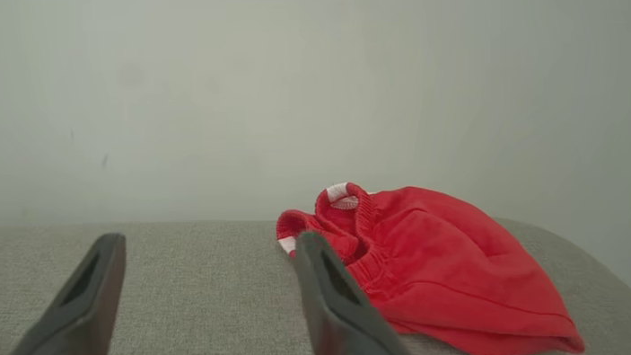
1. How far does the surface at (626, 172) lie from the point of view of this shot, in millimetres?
about 575 millimetres
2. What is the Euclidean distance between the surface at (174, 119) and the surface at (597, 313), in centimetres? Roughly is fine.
about 39 centimetres
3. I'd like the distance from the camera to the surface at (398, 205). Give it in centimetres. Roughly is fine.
about 34 centimetres
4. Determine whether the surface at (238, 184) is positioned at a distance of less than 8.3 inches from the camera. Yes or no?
no
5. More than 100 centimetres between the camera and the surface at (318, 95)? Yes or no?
no
